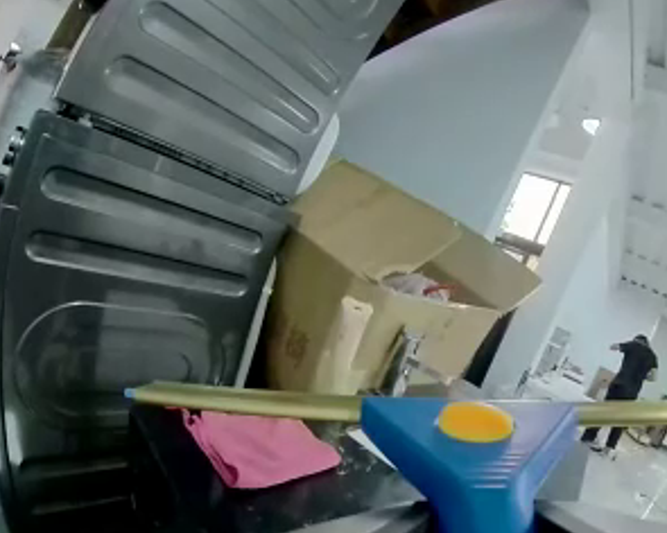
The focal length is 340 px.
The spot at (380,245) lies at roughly 74 centimeters from the camera.
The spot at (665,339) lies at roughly 311 centimeters from the camera.
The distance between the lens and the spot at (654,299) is 333 centimeters.
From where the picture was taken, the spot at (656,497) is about 177 centimeters away.
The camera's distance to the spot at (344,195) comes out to 90 centimeters.
